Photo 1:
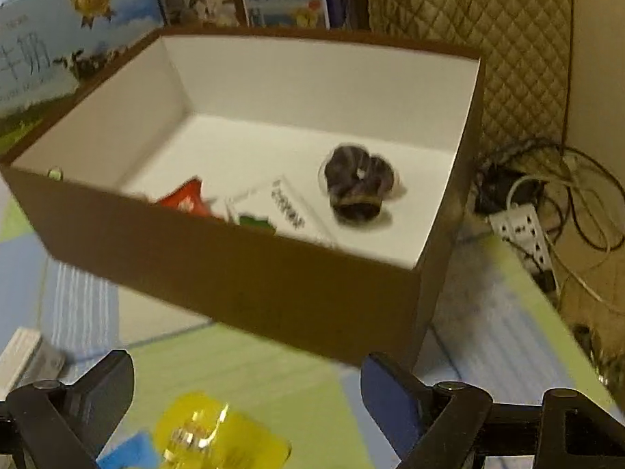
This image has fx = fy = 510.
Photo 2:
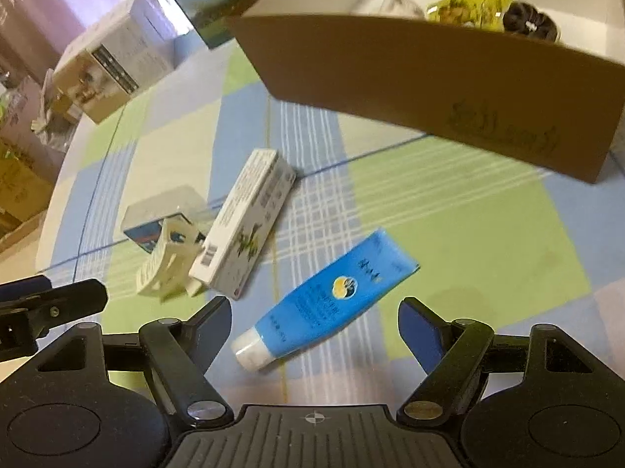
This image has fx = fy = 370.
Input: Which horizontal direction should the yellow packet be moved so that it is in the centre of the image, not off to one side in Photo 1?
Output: right
